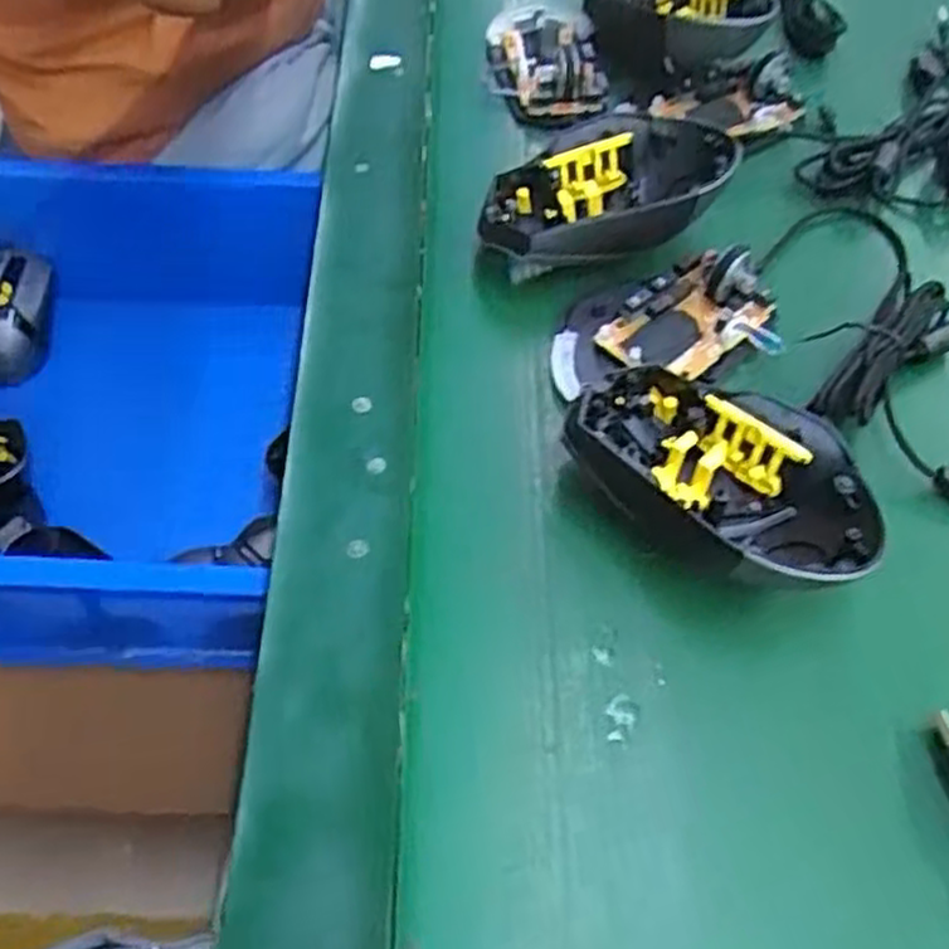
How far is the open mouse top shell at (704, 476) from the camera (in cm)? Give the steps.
Edge pixels: (563, 427), (886, 535)
True size ≈ 12.9 cm
Size in the image = √((886 − 563)² + (535 − 427)²) = 341 px
Focal length ≈ 930 px
Distance from the camera = focal length × true size / size in the image = 930 × 12.9 / 341 = 35.2 cm
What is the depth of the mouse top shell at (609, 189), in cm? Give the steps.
Edge pixels: (477, 223), (742, 150)
True size ≈ 12.9 cm
Size in the image = √((742 − 477)² + (223 − 150)²) = 275 px
Distance from the camera = focal length × true size / size in the image = 930 × 12.9 / 275 = 43.6 cm
